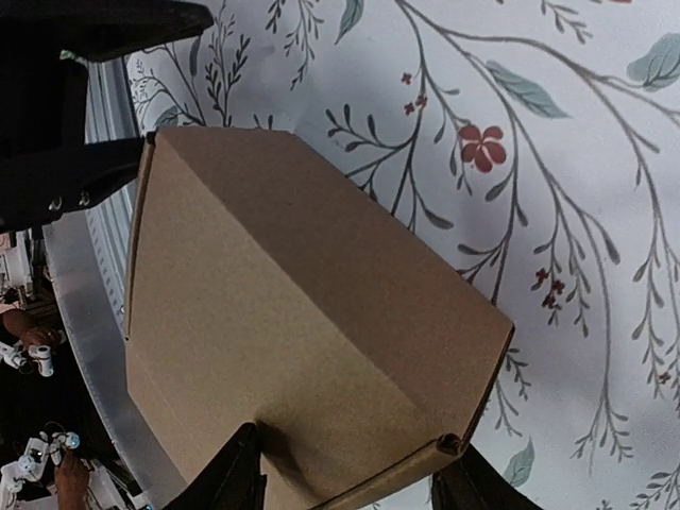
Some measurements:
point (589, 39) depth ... 73 mm
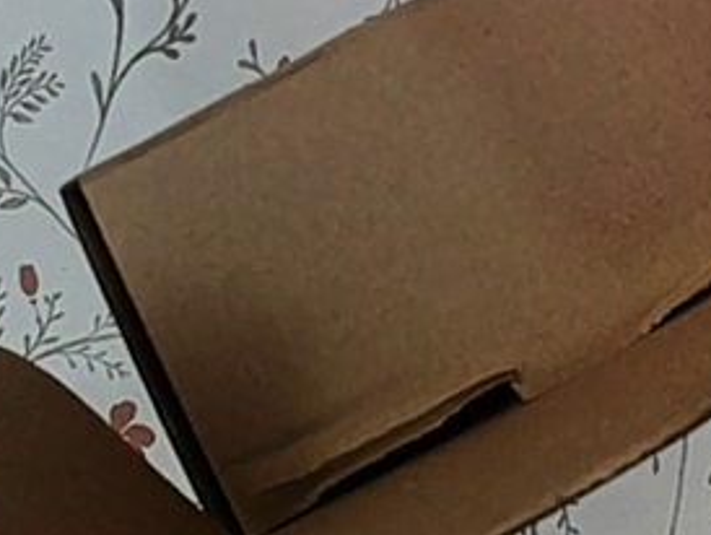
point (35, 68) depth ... 230 mm
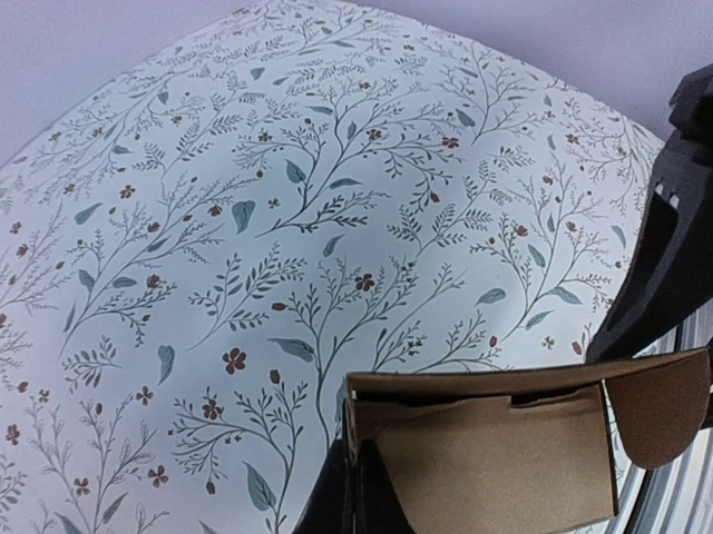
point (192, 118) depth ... 364 mm
